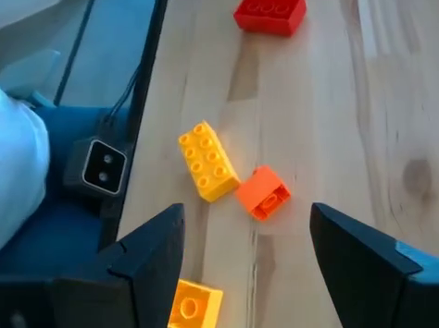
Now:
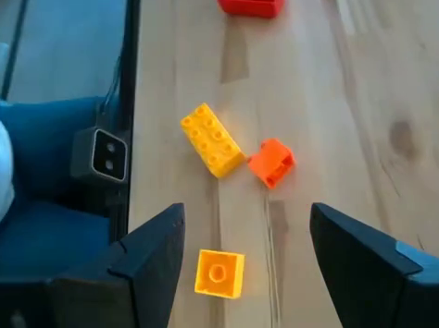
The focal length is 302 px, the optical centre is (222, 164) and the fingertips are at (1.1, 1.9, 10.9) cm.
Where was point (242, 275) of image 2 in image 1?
[217, 313]
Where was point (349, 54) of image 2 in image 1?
[368, 77]
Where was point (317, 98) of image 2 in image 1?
[325, 125]
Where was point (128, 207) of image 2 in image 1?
[119, 221]
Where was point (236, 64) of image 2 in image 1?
[245, 82]
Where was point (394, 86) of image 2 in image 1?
[415, 117]
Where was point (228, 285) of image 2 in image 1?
[198, 322]
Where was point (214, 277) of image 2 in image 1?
[185, 312]
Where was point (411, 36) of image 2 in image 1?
out of view
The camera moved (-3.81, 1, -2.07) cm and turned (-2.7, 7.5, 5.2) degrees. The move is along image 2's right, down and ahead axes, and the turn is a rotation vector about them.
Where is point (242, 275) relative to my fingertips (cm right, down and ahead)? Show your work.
Match in image 1: (217, 313)
Lens distortion: small
Without the rotation = (217, 313) rotated by (2.7, -7.5, -5.2) degrees = (191, 298)
Shift in x = 191 − 242 = -51 px
Pixels from centre = 191 − 222 = -31 px
Depth = (focal length × move right − pixels from centre × move ahead) ÷ shift = (302 × (-3.81) − (-31) × (-2.07)) ÷ (-51) = (-1150.62 − 64.17) ÷ (-51) = -1214.79 ÷ (-51) = 23.8 cm
Right of the camera = (x − centre x) × depth ÷ focal length = (242 − 222) × 23.8 ÷ 302 = 1.6 cm
Down from the camera = (y − centre y) × depth ÷ focal length = (275 − 164) × 23.8 ÷ 302 = 8.7 cm
Offset = (right, down, depth) − fingertips = (1.6, 8.7, 23.8) − (1.1, 1.9, 10.9) = (0.5, 6.8, 12.9) cm
Between the fingers? no
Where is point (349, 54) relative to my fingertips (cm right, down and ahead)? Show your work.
Match in image 1: (368, 77)
Lens distortion: small
Without the rotation = (368, 77) rotated by (2.7, -7.5, -5.2) degrees = (315, 55)
Shift in x = 315 − 349 = -34 px
Pixels from centre = 315 − 222 = 93 px
Depth = (focal length × move right − pixels from centre × move ahead) ÷ shift = (302 × (-3.81) − 93 × (-2.07)) ÷ (-34) = (-1150.62 − (-192.51)) ÷ (-34) = -958.11 ÷ (-34) = 28.2 cm
Right of the camera ≈ 11.9 cm
Down from the camera ≈ -10.4 cm
Offset = (right, down, depth) − fingertips = (11.9, -10.4, 28.2) − (1.1, 1.9, 10.9) = (10.8, -12.3, 17.3) cm
Between the fingers? no
